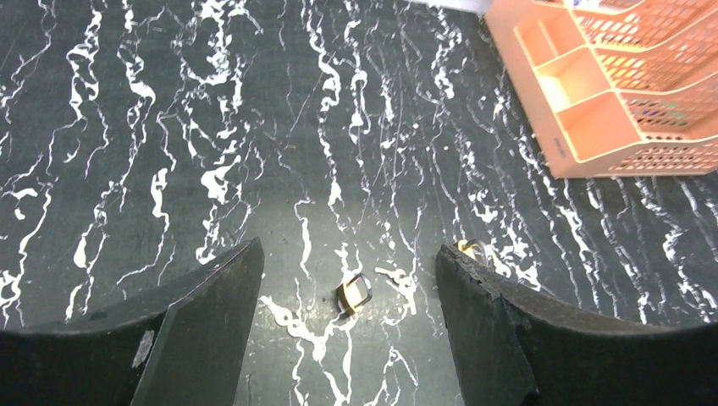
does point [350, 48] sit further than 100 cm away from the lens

no

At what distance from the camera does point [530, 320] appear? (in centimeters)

approximately 7.2 cm

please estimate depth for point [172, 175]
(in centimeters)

approximately 36.8 cm

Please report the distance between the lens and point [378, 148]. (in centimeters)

approximately 44.9 cm

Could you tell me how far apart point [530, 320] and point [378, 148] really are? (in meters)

approximately 0.388 m

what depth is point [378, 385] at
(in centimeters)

approximately 33.5 cm

